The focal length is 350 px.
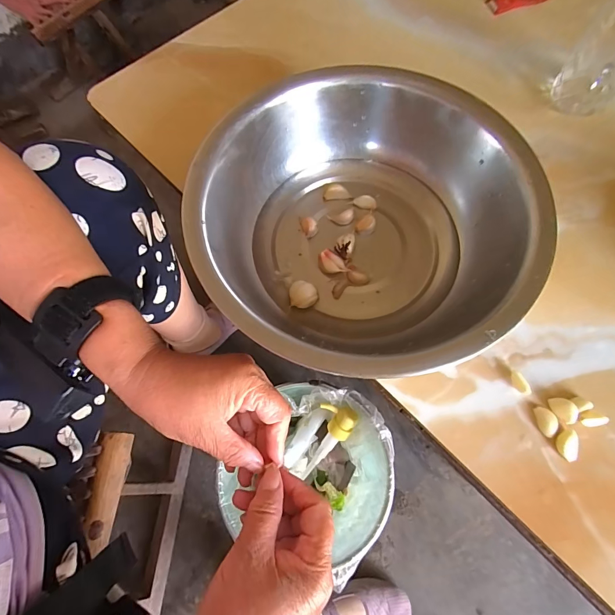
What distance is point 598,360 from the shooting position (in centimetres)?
31.5

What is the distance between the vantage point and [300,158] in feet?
1.208

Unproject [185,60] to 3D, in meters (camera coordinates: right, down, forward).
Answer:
(-0.157, -0.318, 0.453)

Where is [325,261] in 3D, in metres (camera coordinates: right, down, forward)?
(0.018, -0.044, 0.339)

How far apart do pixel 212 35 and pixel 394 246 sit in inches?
15.54

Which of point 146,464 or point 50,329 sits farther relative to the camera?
point 146,464

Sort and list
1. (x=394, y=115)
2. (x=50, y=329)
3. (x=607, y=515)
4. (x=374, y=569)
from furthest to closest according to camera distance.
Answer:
(x=374, y=569)
(x=394, y=115)
(x=607, y=515)
(x=50, y=329)

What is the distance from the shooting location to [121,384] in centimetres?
22.7

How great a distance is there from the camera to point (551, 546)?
270 mm

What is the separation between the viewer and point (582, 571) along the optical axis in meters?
0.265

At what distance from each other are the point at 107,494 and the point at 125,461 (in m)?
0.037

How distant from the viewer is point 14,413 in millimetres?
314

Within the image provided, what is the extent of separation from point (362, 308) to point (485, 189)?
0.155m

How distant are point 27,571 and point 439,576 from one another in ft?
1.922

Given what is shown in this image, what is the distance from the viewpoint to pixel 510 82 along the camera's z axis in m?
0.438

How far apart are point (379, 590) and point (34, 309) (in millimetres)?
607

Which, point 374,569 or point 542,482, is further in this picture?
point 374,569

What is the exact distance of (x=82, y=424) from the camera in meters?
0.369

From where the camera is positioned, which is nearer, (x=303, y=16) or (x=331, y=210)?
(x=331, y=210)

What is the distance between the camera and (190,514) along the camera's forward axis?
609 mm

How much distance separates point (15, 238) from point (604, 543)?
473mm

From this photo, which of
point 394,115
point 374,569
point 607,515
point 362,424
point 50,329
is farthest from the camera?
point 374,569

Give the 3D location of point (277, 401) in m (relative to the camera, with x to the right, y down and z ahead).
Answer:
(-0.021, 0.066, 0.246)
